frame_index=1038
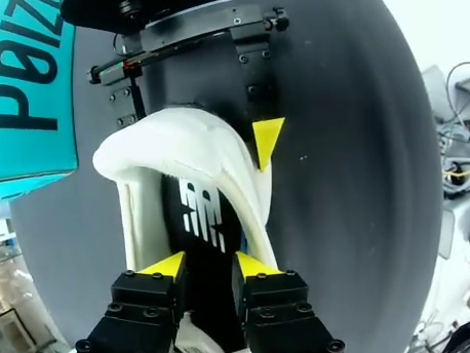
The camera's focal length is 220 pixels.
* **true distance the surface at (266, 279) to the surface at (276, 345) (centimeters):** 3
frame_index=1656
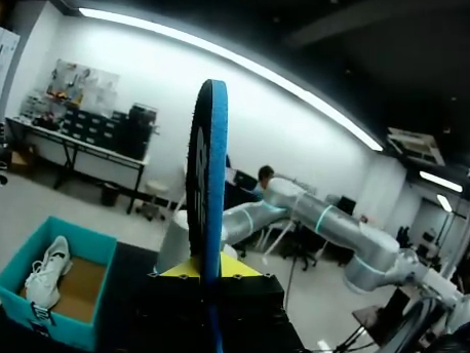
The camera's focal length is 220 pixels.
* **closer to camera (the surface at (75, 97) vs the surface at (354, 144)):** surface at (75, 97)
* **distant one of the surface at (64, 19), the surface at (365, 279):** surface at (64, 19)
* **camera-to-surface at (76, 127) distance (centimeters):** 216
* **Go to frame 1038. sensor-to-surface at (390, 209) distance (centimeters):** 16
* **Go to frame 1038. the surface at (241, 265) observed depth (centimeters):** 10
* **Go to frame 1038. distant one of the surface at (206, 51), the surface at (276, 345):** surface at (206, 51)
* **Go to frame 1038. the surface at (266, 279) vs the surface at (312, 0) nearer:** surface at (266, 279)
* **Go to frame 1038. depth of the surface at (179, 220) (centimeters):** 15
